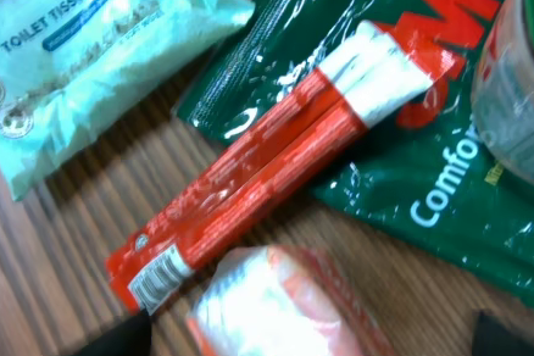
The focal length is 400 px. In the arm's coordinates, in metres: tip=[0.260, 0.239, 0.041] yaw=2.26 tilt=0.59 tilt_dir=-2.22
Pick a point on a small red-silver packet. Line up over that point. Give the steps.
Small red-silver packet: pixel (293, 343)
Spot straight below the gripper: (311, 328)
Error right in the picture ≈ -0.001 m
Error up in the picture ≈ 0.001 m
Picture right, in the arm's axes = (cos(yaw), sin(yaw)) = (cos(2.26), sin(2.26)) = (-0.636, 0.772)
Picture up, in the arm's axes = (-sin(yaw), cos(yaw)) = (-0.772, -0.636)
Move = error right × picture right + error up × picture up = -0.001 × (-0.636, 0.772) + 0.001 × (-0.772, -0.636) = (0.000, -0.001) m
Target = tip + move = (0.260, 0.239) + (0.000, -0.001) = (0.260, 0.238) m
Length of the move = √(0.000² + (-0.001)²) = 0.001 m
Lined up already (within 0.02 m)? 0.001 < 0.02, so yes
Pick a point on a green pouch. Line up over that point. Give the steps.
Green pouch: pixel (420, 182)
Spot straight below the gripper: (311, 328)
Error right in the picture ≈ 0.031 m
Error up in the picture ≈ 0.041 m
Picture right, in the arm's axes = (cos(yaw), sin(yaw)) = (cos(2.26), sin(2.26)) = (-0.636, 0.772)
Picture up, in the arm's axes = (-sin(yaw), cos(yaw)) = (-0.772, -0.636)
Move = error right × picture right + error up × picture up = 0.031 × (-0.636, 0.772) + 0.041 × (-0.772, -0.636) = (-0.051, -0.002) m
Target = tip + move = (0.260, 0.239) + (-0.051, -0.002) = (0.209, 0.237) m
Length of the move = √((-0.051)² + (-0.002)²) = 0.051 m
Lined up already (within 0.02 m)? 0.051 ≥ 0.02, so no
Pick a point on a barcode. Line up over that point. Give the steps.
Barcode: pixel (157, 282)
Spot straight below the gripper: (311, 328)
Error right in the picture ≈ -0.065 m
Error up in the picture ≈ 0.004 m
Picture right, in the arm's axes = (cos(yaw), sin(yaw)) = (cos(2.26), sin(2.26)) = (-0.636, 0.772)
Picture up, in the arm's axes = (-sin(yaw), cos(yaw)) = (-0.772, -0.636)
Move = error right × picture right + error up × picture up = -0.065 × (-0.636, 0.772) + 0.004 × (-0.772, -0.636) = (0.038, -0.053) m
Target = tip + move = (0.260, 0.239) + (0.038, -0.053) = (0.298, 0.186) m
Length of the move = √(0.038² + (-0.053)²) = 0.065 m
Lined up already (within 0.02 m)? 0.065 ≥ 0.02, so no
